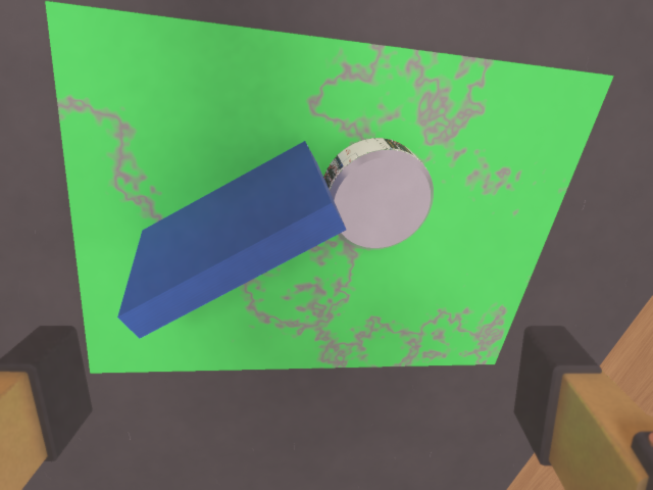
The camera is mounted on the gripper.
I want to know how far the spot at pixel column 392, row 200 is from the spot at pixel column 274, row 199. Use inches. 3.9
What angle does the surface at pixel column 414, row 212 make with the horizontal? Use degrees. 0
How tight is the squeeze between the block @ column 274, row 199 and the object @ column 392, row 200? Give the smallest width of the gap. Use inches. 0.3
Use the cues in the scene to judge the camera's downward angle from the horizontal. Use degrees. 58
